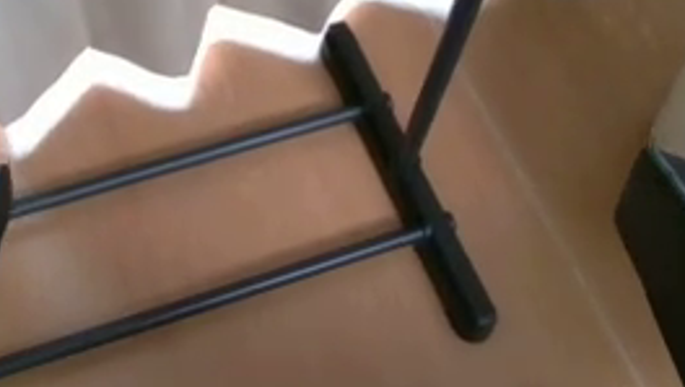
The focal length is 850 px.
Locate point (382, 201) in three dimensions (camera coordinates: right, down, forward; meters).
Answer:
(0.042, 0.008, 0.946)

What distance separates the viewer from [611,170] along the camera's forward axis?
1.01 m

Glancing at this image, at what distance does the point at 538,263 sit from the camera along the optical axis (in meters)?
0.94

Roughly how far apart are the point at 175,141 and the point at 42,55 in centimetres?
17.3

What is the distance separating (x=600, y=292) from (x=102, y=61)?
606mm

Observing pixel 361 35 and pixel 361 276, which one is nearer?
pixel 361 276

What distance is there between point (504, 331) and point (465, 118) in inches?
10.40

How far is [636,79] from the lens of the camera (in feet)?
3.56

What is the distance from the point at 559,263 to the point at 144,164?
1.512 ft

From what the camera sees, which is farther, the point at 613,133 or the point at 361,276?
the point at 613,133

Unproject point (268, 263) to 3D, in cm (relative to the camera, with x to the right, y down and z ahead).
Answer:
(-7.9, 7.3, 89.2)

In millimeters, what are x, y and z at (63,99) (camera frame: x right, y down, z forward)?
(-321, -108, 951)

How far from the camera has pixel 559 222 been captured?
966 millimetres

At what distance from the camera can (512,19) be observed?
110.9 centimetres

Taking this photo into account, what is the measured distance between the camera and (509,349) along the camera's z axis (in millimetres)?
882

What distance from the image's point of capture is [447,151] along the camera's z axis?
3.257 ft

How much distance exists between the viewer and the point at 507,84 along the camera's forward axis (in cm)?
105.3

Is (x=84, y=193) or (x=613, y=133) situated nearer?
(x=84, y=193)

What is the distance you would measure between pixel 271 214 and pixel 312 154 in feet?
0.30

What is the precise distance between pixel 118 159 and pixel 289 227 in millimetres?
206

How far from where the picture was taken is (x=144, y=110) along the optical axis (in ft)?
3.17
